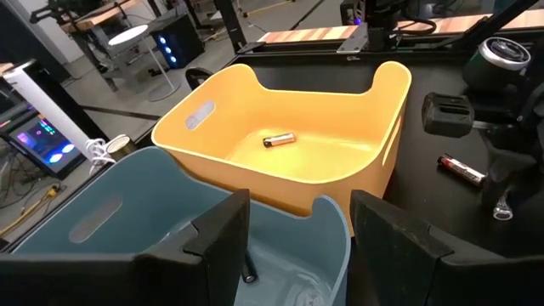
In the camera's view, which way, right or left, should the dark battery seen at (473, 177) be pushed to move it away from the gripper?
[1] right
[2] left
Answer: 1
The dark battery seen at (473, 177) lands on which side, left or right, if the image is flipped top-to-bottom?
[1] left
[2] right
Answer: 2
